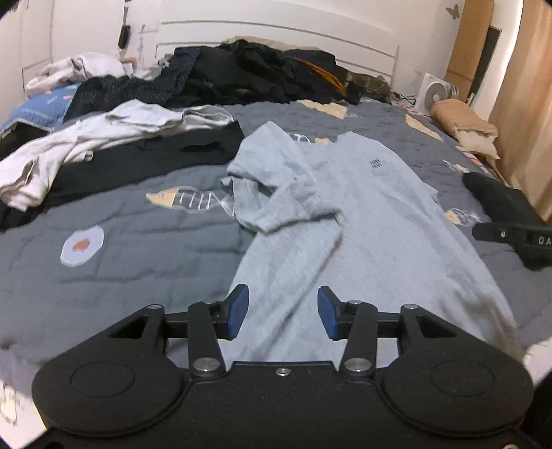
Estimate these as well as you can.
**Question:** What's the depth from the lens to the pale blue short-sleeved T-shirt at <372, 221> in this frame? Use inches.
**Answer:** 15.0

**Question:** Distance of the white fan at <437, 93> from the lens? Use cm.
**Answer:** 149.1

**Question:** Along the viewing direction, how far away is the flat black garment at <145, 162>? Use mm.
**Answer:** 400

